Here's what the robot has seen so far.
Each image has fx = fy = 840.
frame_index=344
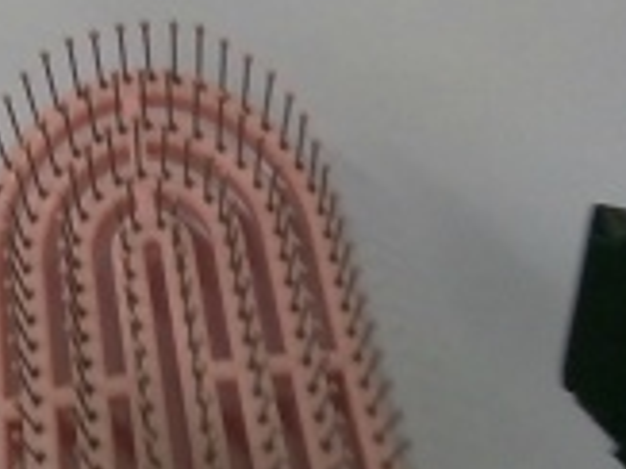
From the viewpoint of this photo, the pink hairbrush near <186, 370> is 0.14 m away.
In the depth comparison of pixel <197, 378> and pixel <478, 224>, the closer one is pixel <197, 378>.
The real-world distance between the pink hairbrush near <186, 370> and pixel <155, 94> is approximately 0.06 m.
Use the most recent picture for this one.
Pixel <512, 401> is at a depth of 0.16 m.
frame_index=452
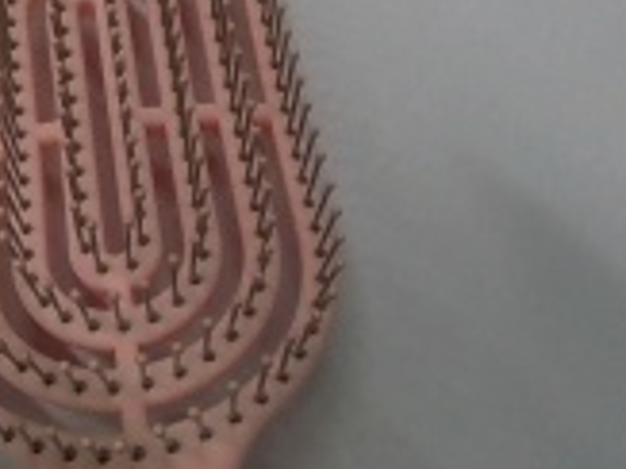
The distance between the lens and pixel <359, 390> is 0.14 m.
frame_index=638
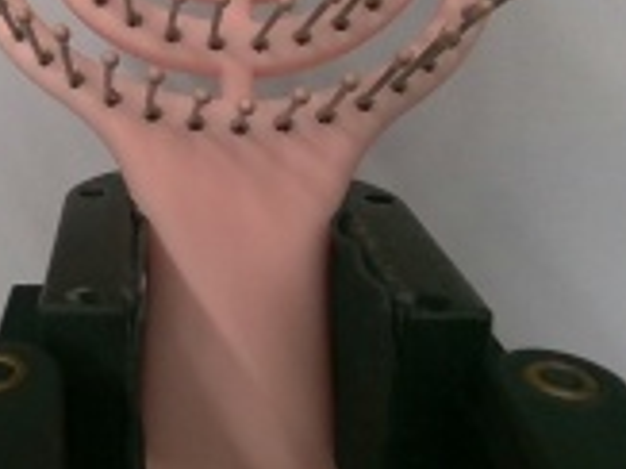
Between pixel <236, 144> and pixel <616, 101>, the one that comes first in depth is pixel <236, 144>.
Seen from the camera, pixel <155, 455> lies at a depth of 0.08 m.
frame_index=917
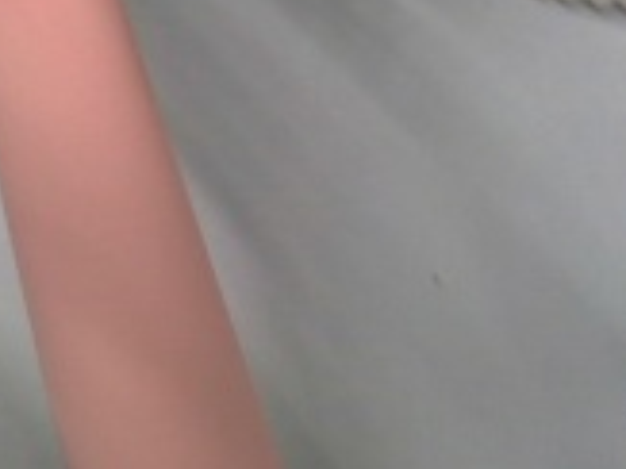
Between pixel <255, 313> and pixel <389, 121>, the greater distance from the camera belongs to pixel <389, 121>.
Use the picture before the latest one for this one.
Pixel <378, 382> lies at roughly 0.08 m from the camera.
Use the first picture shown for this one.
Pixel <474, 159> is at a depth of 0.18 m.
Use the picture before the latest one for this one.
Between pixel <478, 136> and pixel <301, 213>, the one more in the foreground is pixel <301, 213>.
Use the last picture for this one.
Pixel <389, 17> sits 0.21 m from the camera.
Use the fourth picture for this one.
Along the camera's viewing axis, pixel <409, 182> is 0.18 m out.
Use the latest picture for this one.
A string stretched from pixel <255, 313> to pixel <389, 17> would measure 0.09 m.
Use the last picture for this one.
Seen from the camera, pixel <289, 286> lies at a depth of 0.17 m.
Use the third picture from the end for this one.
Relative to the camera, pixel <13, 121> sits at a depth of 0.14 m.
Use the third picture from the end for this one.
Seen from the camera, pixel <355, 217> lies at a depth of 0.15 m.
